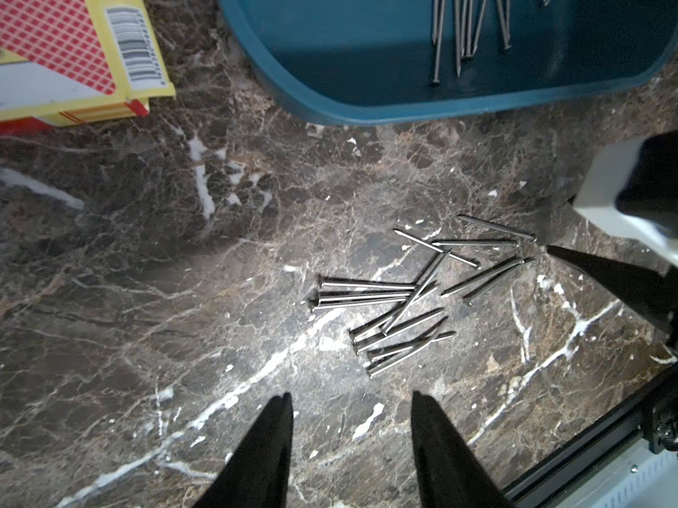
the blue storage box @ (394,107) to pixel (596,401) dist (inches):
14.2
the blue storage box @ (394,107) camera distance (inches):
4.2
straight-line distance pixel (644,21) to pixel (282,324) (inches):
10.6
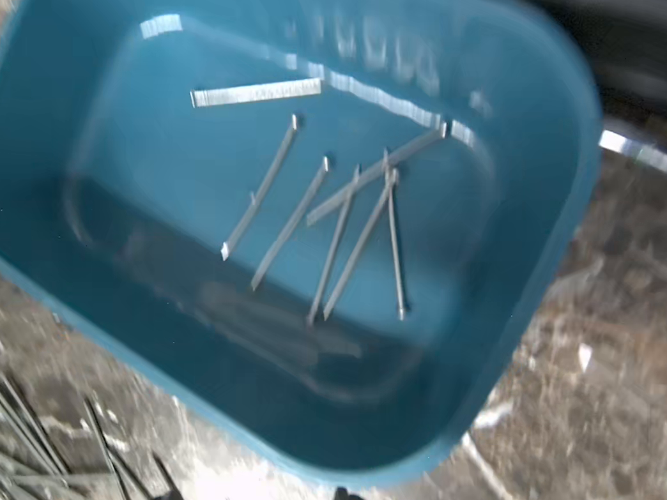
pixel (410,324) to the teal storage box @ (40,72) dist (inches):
8.7
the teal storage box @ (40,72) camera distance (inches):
7.9
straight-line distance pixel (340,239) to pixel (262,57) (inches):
4.0
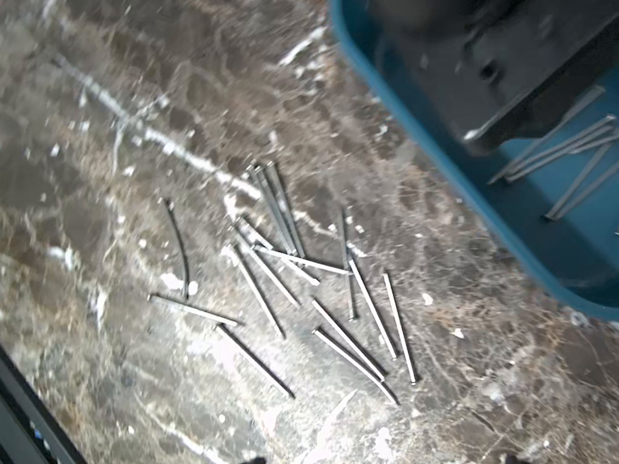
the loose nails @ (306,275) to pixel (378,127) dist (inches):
4.3
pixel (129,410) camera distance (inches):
11.5
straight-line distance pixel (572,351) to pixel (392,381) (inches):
4.6
